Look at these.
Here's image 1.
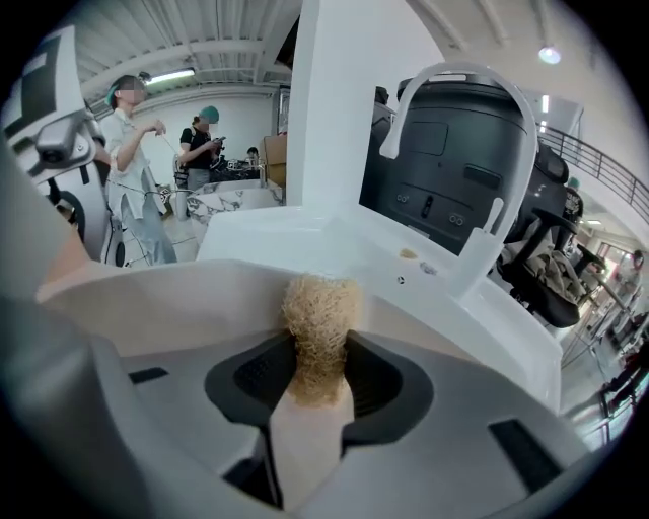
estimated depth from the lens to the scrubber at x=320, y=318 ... 89 mm
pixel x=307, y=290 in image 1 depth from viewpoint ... 97 mm
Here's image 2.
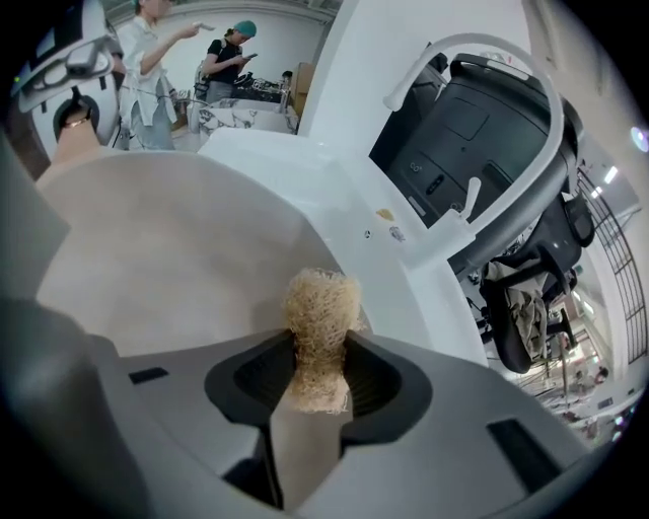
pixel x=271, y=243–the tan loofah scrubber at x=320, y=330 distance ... 99 mm
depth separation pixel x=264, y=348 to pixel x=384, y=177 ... 313 mm
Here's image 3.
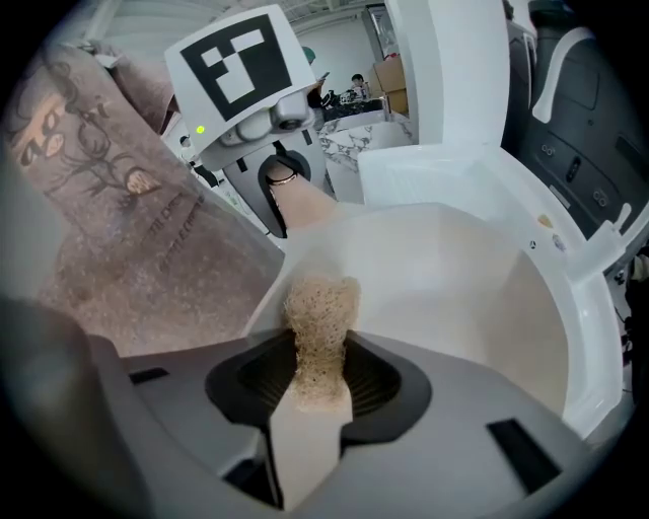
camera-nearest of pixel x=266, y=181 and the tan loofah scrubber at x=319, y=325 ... the tan loofah scrubber at x=319, y=325
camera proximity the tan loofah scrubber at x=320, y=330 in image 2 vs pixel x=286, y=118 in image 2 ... the tan loofah scrubber at x=320, y=330 in image 2
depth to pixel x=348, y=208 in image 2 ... 355 mm
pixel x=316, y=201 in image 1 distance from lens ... 500 mm
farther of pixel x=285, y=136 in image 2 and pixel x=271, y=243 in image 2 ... pixel x=285, y=136 in image 2
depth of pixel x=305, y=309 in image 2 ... 101 mm
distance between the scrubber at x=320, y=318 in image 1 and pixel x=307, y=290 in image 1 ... 20 mm
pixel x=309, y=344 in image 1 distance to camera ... 87 mm
